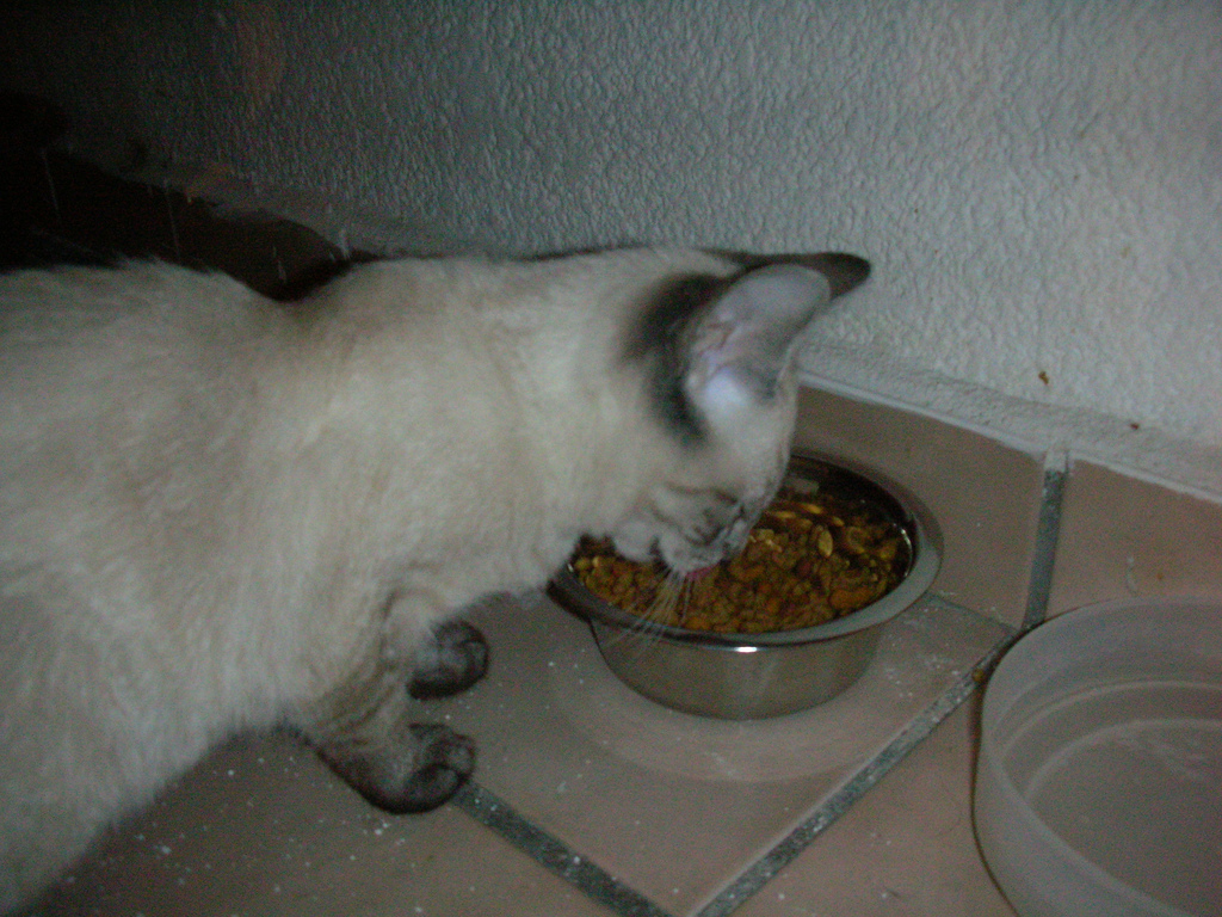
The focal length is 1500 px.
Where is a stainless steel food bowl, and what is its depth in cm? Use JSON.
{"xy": [767, 653], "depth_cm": 53.1}
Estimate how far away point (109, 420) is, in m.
0.474
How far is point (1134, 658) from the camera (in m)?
0.544
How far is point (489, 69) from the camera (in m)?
0.684
